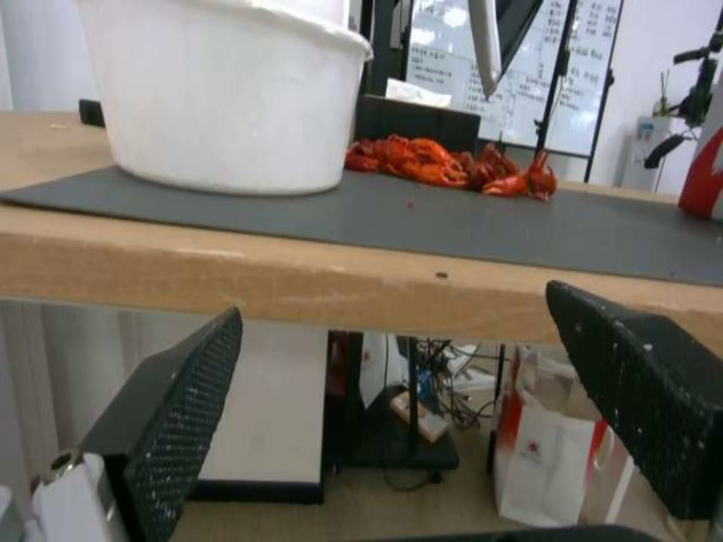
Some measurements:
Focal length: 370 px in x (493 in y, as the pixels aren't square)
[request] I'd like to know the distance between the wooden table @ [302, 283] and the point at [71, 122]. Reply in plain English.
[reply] 22.1 inches
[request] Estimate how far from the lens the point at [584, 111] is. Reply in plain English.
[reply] The depth is 99.6 inches.
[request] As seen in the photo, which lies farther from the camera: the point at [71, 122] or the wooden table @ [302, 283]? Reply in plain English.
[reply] The point at [71, 122] is further away.
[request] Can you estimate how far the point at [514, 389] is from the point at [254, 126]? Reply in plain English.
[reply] The distance is about 40.6 inches.
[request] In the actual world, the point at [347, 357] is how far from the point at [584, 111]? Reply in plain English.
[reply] About 93.1 inches, straight-line.
